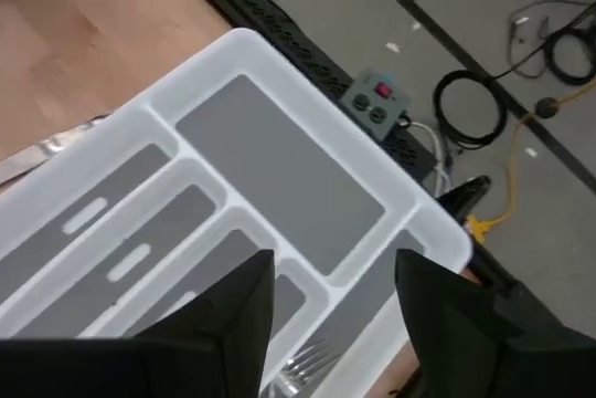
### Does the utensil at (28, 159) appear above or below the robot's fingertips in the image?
The utensil at (28, 159) appears above the robot's fingertips in the image.

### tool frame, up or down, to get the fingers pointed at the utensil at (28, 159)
The gripper should go down.

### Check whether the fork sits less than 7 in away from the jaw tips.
Nope.

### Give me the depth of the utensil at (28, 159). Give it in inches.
Looks like 12.6 in.

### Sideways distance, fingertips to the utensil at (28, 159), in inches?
10.0 in to the left or so.

